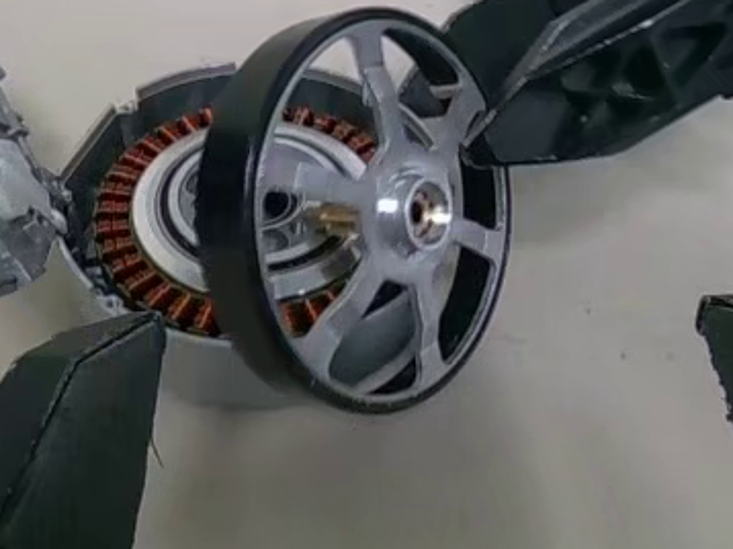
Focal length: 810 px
Prompt: i need the depth for the spoked rotor @ (355, 212)
In cm, please. Digits only.
Response: 15.1

Prompt: So how far away from us is pixel (41, 539) in this picture? In cm, please. Digits only.
Response: 6.6

Prompt: Is pixel (418, 472) farther from the camera than pixel (312, 39), or is it the other way around?
Response: pixel (418, 472)

Prompt: Can you tell how far pixel (682, 252) is from the camera? In cm, please. Digits only.
Response: 22.1

